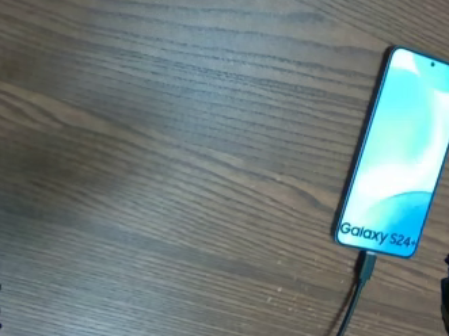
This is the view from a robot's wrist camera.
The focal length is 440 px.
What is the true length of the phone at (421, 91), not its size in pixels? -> About 15.6 cm.
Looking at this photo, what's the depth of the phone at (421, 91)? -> The depth is 33.6 cm.
